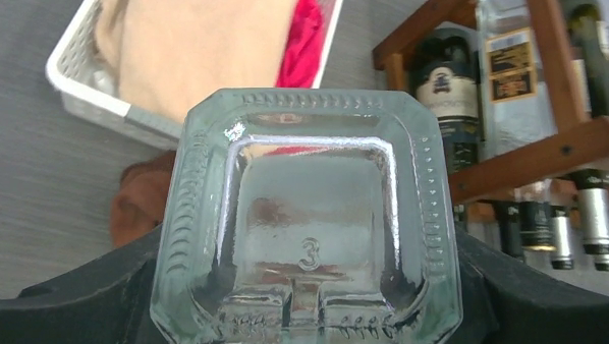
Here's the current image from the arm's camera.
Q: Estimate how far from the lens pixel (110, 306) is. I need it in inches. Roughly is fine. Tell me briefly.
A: I'd estimate 3 in.
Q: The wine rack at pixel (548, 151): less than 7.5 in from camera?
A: no
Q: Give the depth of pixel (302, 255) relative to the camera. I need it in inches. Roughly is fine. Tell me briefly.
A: Close to 3 in.
